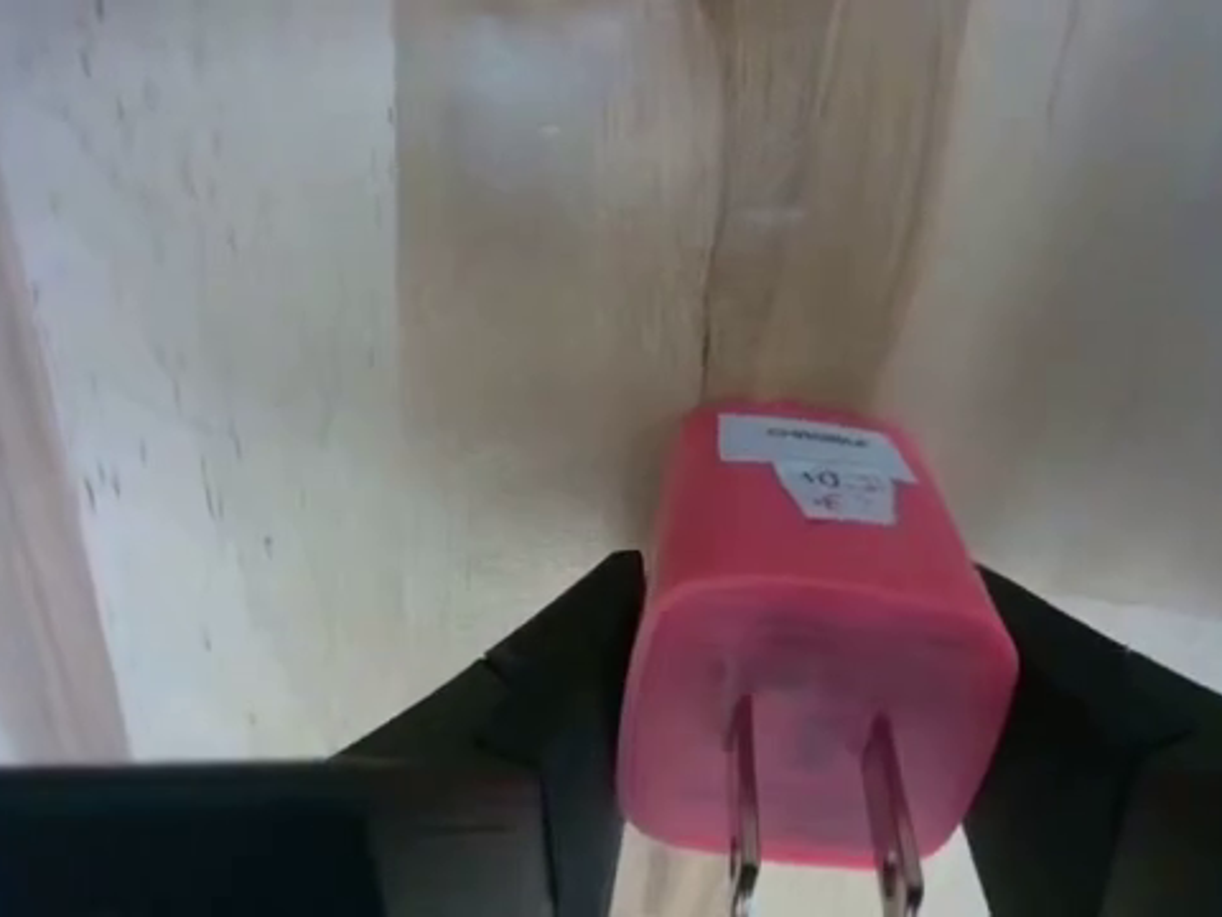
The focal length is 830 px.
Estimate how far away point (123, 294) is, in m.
0.100
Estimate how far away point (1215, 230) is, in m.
0.095
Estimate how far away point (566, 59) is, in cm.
8.8
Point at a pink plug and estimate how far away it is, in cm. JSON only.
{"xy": [818, 689], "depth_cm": 7.3}
